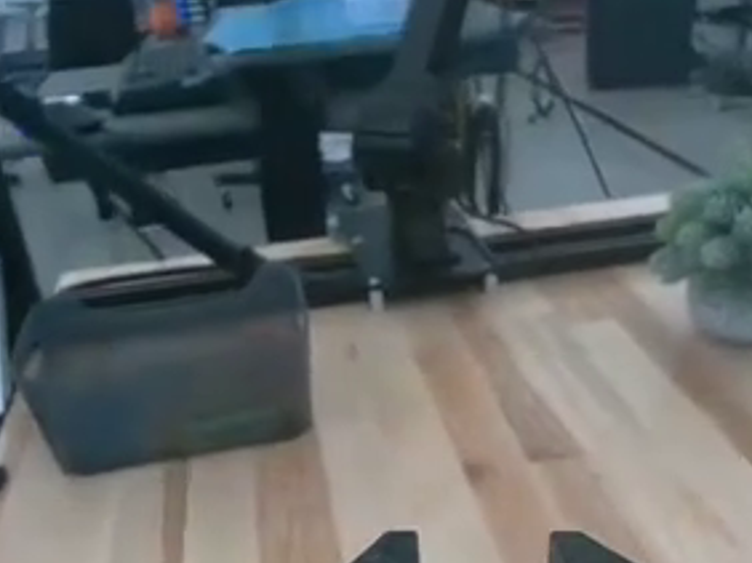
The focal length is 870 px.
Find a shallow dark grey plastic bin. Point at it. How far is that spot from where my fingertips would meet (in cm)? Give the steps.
Where the fingertips would meet: at (487, 561), depth ≈ 10.9 cm
Shallow dark grey plastic bin: at (161, 380), depth ≈ 56.6 cm
Forward = object depth − fingertip depth = 56.6 − 10.9 = 45.7 cm
Right of the fingertips ≈ -16.9 cm
Down from the fingertips ≈ -4.0 cm
Total distance = √(forward² + right² + down²) = √(45.7² + (-16.9)² + (-4.0)²) = 48.9 cm
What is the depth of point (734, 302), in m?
0.628
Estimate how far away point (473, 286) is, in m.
0.804
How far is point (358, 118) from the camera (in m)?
0.740
